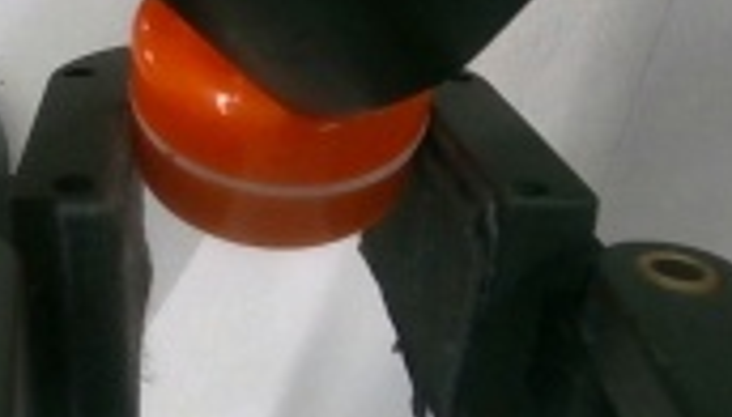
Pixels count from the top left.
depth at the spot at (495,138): 94 millimetres
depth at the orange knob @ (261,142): 71 millimetres
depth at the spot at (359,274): 165 millimetres
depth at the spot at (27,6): 195 millimetres
